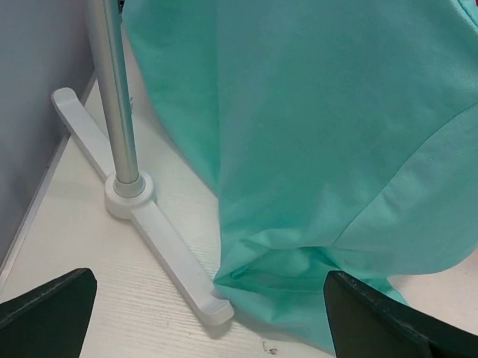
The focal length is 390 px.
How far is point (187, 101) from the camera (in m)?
0.473
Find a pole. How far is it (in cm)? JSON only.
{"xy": [102, 6], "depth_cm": 26.7}
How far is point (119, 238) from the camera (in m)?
0.447
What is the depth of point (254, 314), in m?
0.396
